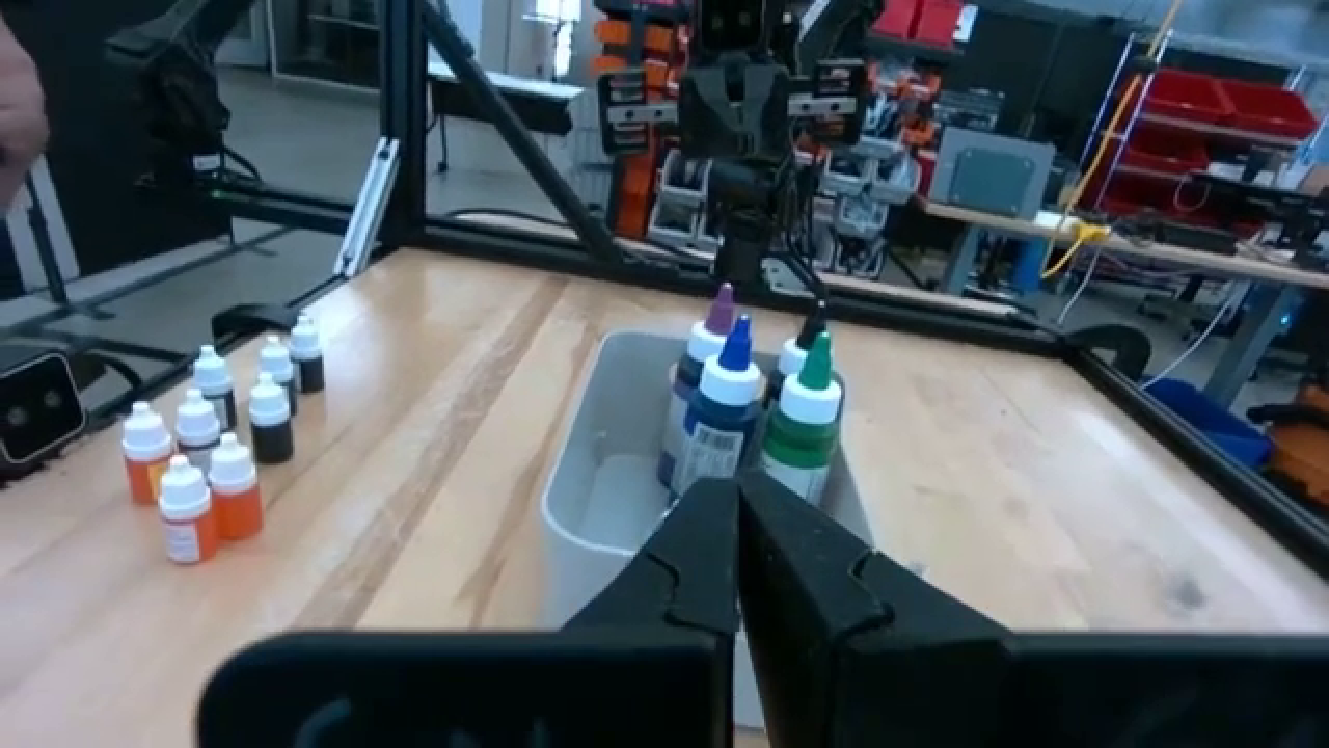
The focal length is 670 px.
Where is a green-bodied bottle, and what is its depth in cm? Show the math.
Pixel: (800, 439)
Endpoints: (779, 405), (838, 424)
Apparent size = sqrt((838 - 779)^2 + (424 - 405)^2) = 62 px
True size: about 2.9 cm
Depth = focal length * true size / apparent size = 670 * 2.9 / 62 = 31.3 cm
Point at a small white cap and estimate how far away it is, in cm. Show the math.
Pixel: (181, 499)
Endpoints: (183, 456), (183, 520)
Apparent size = 520 - 456 = 64 px
True size: about 2.7 cm
Depth = focal length * true size / apparent size = 670 * 2.7 / 64 = 28.3 cm
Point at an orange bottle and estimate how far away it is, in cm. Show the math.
Pixel: (146, 443)
Endpoints: (148, 404), (148, 503)
Apparent size = 503 - 404 = 99 px
True size: about 4.7 cm
Depth = focal length * true size / apparent size = 670 * 4.7 / 99 = 31.8 cm
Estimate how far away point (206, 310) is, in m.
2.294
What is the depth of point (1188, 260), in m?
2.145
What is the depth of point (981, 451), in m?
0.499
